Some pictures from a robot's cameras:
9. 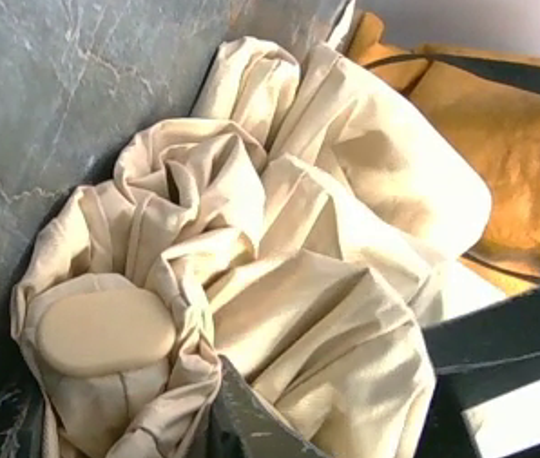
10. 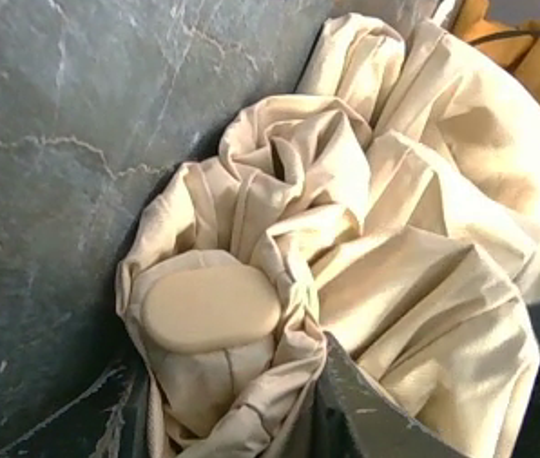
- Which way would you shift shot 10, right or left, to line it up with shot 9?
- left
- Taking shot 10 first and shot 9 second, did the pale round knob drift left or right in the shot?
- left
